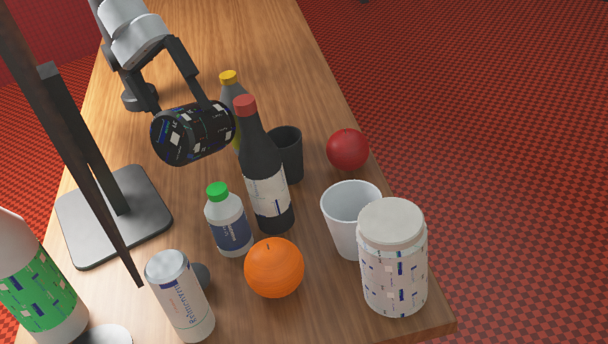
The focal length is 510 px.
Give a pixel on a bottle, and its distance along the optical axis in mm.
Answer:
(227, 221), 727 mm

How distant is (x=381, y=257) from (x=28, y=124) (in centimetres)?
240.7

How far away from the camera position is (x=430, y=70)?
228.4 cm

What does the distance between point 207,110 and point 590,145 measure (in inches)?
59.01

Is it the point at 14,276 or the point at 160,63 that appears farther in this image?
the point at 160,63

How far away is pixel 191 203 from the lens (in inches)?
34.89

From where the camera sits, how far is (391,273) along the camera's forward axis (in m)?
0.590

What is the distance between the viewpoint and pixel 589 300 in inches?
51.53

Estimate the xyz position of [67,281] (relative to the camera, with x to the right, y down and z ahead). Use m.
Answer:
(-0.322, 0.149, 0.693)

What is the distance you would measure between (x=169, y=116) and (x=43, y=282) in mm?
270

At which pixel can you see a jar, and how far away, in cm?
[393,256], 57.2 cm

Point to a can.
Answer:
(180,295)

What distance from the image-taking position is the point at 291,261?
2.194 feet

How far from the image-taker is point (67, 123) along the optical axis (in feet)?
2.463

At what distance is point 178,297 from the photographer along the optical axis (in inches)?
23.88

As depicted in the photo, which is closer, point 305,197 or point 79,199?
point 305,197

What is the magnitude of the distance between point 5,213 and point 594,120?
189.2cm

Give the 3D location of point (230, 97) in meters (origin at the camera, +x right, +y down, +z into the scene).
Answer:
(-0.128, -0.131, 0.889)

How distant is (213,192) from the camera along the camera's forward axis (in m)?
0.717

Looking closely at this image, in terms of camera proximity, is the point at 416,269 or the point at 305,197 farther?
the point at 305,197
